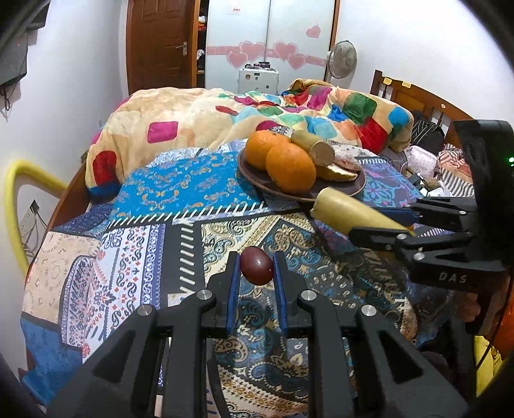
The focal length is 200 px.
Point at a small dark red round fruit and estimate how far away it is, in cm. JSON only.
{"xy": [256, 263], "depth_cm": 11.1}
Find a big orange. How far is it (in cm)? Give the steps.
Position in the image: (289, 166)
Edges: (274, 146), (307, 190)
Apparent span = √((307 - 274)² + (190 - 146)²) = 55 px
Actual span ≈ 6.1 cm
Distance from the camera = focal length × actual span / apparent span = 200 × 6.1 / 55 = 22.2 cm
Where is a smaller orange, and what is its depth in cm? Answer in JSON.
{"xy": [261, 141], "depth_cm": 24.9}
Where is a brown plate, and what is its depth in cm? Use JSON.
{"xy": [247, 170], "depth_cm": 26.7}
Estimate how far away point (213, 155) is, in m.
0.315
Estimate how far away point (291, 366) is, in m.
0.100
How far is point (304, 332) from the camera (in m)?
0.064
